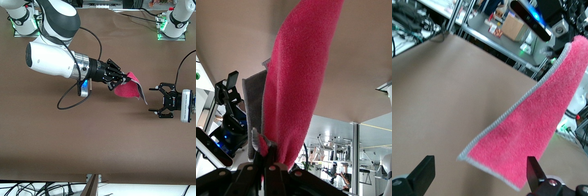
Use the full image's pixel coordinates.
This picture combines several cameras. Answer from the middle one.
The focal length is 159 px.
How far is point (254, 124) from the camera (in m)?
0.20
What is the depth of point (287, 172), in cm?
11.9
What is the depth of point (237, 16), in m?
0.54
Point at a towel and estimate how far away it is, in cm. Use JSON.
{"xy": [300, 81], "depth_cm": 16.0}
